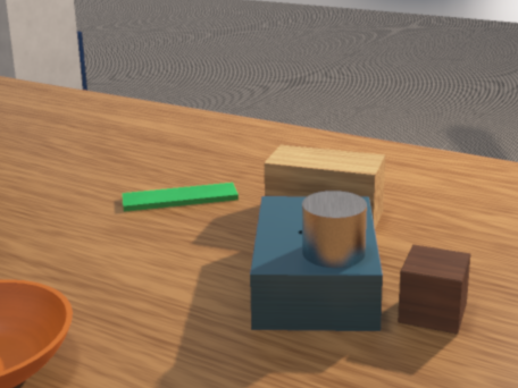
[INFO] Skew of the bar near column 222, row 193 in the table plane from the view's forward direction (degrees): 79
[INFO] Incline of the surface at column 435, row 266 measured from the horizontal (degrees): 0
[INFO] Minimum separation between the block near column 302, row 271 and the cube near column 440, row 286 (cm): 1.0
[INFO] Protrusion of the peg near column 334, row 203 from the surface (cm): 3.1
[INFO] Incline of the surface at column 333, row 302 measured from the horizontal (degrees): 90
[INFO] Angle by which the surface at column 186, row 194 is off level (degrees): 2
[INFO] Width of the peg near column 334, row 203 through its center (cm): 3.7
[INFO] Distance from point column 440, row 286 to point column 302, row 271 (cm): 7.6
